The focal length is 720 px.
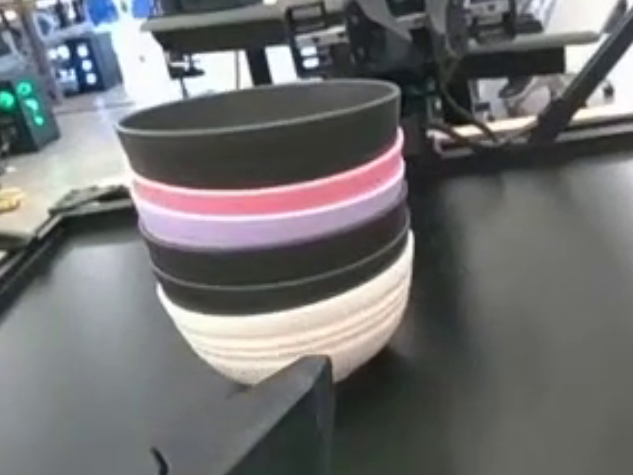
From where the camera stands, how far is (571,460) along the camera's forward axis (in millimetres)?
326

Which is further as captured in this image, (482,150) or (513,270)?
(482,150)

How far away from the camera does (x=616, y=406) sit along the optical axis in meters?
0.353

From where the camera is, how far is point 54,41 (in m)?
5.919

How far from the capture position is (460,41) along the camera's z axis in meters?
0.570

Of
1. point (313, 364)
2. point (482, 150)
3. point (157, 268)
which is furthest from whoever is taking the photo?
point (482, 150)

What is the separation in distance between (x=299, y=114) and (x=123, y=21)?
19.309 feet

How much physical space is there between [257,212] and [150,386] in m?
0.184

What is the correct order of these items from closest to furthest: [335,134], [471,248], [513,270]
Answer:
[335,134], [513,270], [471,248]

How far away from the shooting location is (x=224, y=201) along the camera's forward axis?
1.164 feet

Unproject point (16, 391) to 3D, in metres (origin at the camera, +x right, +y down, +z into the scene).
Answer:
(-0.192, 0.102, 0.515)

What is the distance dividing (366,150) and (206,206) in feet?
0.267

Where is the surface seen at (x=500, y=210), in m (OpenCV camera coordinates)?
(0.164, -0.024, 0.628)

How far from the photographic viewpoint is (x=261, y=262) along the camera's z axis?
14.22 inches

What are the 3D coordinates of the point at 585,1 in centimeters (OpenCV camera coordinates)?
(49.8, -44.3, 128.9)

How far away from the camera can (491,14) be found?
581mm

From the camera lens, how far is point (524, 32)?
1.073m

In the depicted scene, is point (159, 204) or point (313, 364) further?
point (159, 204)

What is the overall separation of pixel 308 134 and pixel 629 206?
35.4cm

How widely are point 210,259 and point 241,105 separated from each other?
13.8cm

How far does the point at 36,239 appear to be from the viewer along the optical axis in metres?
0.743

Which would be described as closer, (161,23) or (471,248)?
(471,248)

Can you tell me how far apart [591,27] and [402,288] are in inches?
31.95
